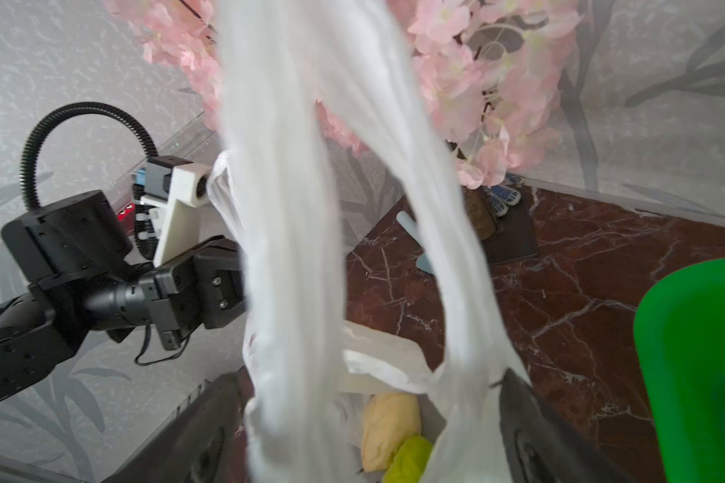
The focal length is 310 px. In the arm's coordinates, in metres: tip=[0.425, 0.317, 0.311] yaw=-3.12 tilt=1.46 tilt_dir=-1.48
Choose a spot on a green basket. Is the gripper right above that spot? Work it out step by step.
Green basket: pixel (722, 325)
Spot straight below the gripper: below the image
Error right in the image: about 0.176 m
Error up in the image: about 0.105 m
Image right, in the arm's axes = (cos(yaw), sin(yaw)) = (cos(-3.12), sin(-3.12)) = (-1.000, -0.022)
Image up, in the arm's axes = (-sin(yaw), cos(yaw)) = (0.022, -1.000)
Move = error right * image right + error up * image up = 0.176 * (-1.000, -0.022) + 0.105 * (0.022, -1.000) = (-0.174, -0.109) m
Target = tip + move = (0.425, 0.317) + (-0.174, -0.109) = (0.251, 0.208) m
Distance to move = sqrt((-0.174)^2 + (-0.109)^2) = 0.205 m
Lined up (within 0.02 m)? 0.205 >= 0.02, so no
